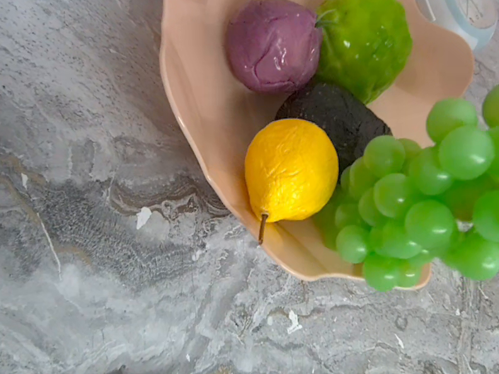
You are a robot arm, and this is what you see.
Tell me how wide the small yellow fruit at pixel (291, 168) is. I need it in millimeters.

51 mm

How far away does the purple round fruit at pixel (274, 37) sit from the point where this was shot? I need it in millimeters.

241 mm

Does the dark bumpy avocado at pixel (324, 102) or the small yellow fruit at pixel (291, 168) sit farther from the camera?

the dark bumpy avocado

